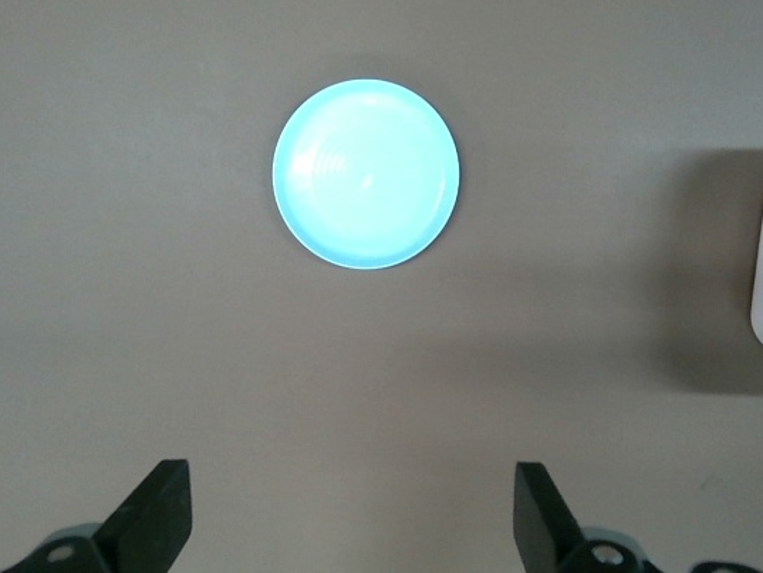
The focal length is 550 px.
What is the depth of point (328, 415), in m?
0.604
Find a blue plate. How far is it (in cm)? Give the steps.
Position in the image: (364, 175)
Endpoints: (365, 80), (365, 268)
Span in pixels = 268 - 80 = 188 px
True span ≈ 18.5 cm
Distance = focal length × true span / span in pixels = 550 × 18.5 / 188 = 54.1 cm
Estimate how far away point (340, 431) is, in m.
0.606
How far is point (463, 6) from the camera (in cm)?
54.2
